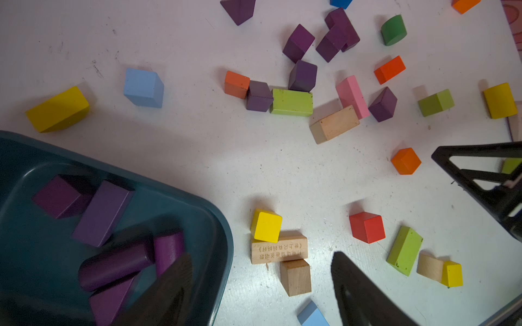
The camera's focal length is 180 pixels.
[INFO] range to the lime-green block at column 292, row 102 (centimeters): 25.4
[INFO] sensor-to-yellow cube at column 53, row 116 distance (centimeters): 19.2
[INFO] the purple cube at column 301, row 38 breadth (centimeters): 2.9
